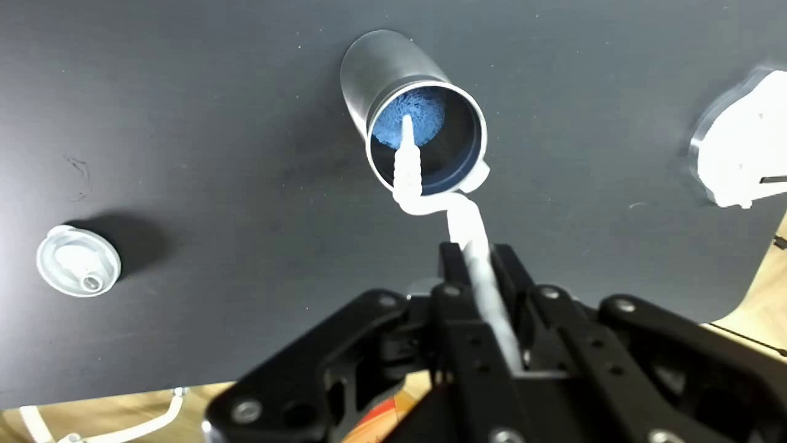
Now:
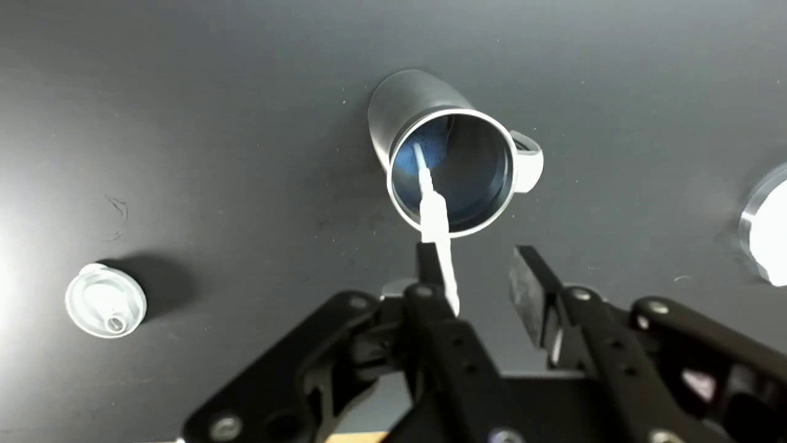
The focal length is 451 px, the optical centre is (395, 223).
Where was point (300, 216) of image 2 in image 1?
[265, 166]
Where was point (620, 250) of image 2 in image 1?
[577, 182]
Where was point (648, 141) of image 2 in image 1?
[602, 73]
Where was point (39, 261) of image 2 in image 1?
[4, 226]
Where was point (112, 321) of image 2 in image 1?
[87, 280]
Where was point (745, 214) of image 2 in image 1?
[694, 140]
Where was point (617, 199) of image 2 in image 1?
[574, 132]
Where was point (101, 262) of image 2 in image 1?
[68, 223]
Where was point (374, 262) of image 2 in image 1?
[343, 207]
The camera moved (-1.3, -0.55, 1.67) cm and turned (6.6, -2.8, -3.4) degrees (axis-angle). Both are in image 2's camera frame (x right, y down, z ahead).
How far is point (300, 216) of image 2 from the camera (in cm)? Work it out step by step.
In image 1: (265, 166)
Lens distortion: small
Corrected for the turn = (265, 166) rotated by (-6.6, 2.8, 3.4) degrees = (292, 212)
Disparity in x = 292 − 300 = -8 px, too small to triangulate
Depth by eye ≈ 53.8 cm
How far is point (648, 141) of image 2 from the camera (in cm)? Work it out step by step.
In image 1: (602, 73)
Lens distortion: small
Corrected for the turn = (602, 73) rotated by (-6.6, 2.8, 3.4) degrees = (630, 139)
Disparity in x = 630 − 648 = -18 px
Pixels from centre = 630 − 395 = 235 px
Depth = (focal length × move right − pixels from centre × move ahead) ÷ disparity = (451 × (-1.3) − 235 × 1.67) ÷ (-18) = (-586.3 − 392.45) ÷ (-18) = -978.75 ÷ (-18) = 54.4 cm
